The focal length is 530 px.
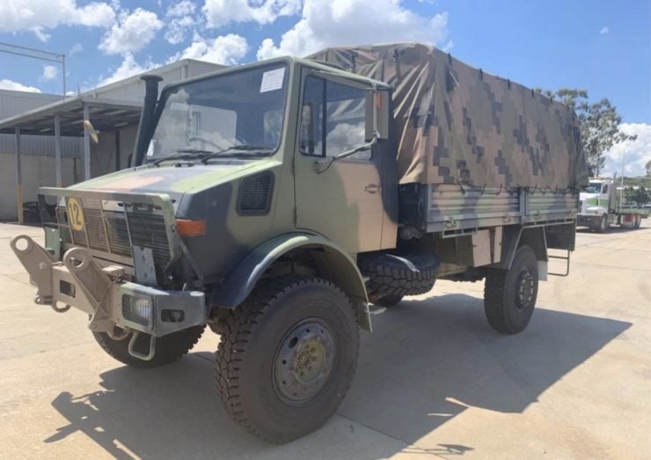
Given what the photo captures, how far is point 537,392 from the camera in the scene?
445cm

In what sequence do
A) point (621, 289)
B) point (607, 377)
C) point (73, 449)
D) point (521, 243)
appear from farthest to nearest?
point (621, 289), point (521, 243), point (607, 377), point (73, 449)

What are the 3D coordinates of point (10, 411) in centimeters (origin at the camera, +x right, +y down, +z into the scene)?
(-227, 131, 382)

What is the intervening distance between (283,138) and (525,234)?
4.18 metres

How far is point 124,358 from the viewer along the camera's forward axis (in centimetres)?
461

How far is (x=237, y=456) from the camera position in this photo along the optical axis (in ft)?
10.7

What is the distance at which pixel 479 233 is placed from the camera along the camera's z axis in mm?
5449

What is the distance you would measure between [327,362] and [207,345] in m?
2.29

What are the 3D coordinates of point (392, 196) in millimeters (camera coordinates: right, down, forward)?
(566, -277, 4453)

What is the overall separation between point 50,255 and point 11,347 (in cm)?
210

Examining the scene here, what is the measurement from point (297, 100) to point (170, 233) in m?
1.30

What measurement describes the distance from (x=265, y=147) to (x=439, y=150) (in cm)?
170

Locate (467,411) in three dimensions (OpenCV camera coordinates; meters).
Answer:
(1.09, 1.39, 4.05)

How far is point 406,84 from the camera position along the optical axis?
15.3 ft

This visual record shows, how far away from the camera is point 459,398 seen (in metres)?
4.29

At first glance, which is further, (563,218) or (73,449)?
(563,218)

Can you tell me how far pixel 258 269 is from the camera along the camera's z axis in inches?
124

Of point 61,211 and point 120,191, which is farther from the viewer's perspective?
point 61,211

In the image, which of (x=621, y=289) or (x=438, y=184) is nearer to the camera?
(x=438, y=184)

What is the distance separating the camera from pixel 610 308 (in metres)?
7.92

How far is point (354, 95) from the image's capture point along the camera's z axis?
410 centimetres

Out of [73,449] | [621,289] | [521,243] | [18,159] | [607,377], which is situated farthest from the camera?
[18,159]

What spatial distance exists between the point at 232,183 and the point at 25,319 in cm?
456
